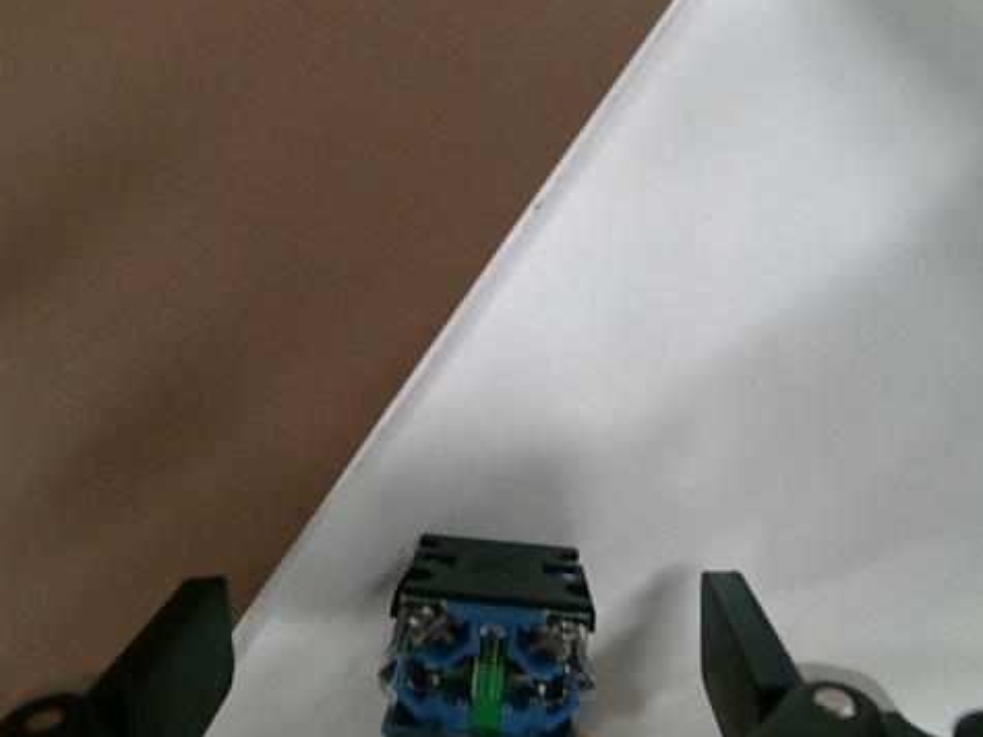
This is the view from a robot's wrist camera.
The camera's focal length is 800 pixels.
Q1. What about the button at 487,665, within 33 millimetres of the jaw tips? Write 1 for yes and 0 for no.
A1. 1

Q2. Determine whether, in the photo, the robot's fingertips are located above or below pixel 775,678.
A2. above

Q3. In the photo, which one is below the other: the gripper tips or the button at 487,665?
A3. the button at 487,665

